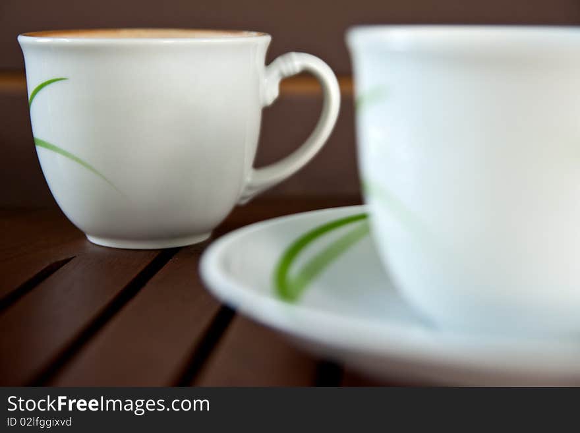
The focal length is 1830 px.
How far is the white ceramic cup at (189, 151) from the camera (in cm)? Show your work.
Edges: (30, 125), (335, 125)
True span ≈ 10.3 cm
Span in the image = 335 - 30 = 305 px
Distance = focal length · true span / span in the image = 1830 · 10.3 / 305 = 61.8 cm
